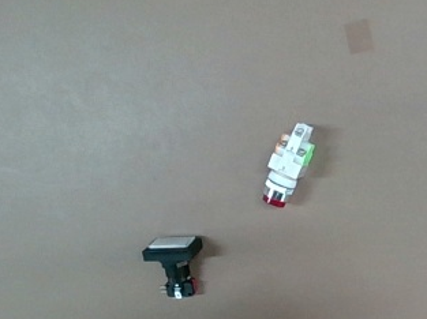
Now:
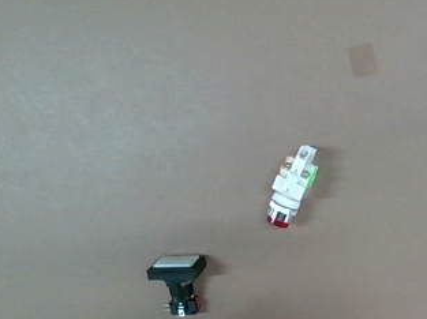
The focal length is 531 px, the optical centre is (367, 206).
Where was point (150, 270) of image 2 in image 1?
[146, 251]
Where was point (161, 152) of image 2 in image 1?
[156, 131]
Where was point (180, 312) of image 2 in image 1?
[177, 294]
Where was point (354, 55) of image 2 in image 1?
[350, 31]
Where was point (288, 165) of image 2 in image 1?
[284, 143]
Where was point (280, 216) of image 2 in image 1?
[276, 195]
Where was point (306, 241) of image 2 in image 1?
[303, 221]
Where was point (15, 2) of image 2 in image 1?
out of view
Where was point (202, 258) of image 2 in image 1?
[198, 239]
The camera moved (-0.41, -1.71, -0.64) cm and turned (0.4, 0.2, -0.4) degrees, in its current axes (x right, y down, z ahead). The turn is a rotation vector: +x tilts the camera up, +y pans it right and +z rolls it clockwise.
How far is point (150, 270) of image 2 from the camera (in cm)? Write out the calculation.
Same point in image 1: (146, 251)
Lens distortion: small
With the camera's turn undone = (146, 251) rotated by (-0.4, -0.2, 0.4) degrees = (143, 253)
Parallax in y = 253 − 270 = -17 px
Pixels from centre = 253 − 206 = 47 px
Depth = (focal length × move down − pixels from centre × move ahead) ÷ parallax = (531 × (-1.71) − 47 × (-0.64)) ÷ (-17) = (-908.01 − (-30.08)) ÷ (-17) = -877.93 ÷ (-17) = 51.6 cm
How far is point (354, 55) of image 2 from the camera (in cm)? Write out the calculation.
Same point in image 1: (350, 31)
Lens distortion: small
With the camera's turn undone = (350, 31) rotated by (-0.4, -0.2, 0.4) degrees = (349, 35)
Parallax in y = 35 − 55 = -20 px
Pixels from centre = 35 − 206 = -171 px
Depth = (focal length × move down − pixels from centre × move ahead) ÷ parallax = (531 × (-1.71) − (-171) × (-0.64)) ÷ (-20) = (-908.01 − 109.44) ÷ (-20) = -1017.45 ÷ (-20) = 50.9 cm
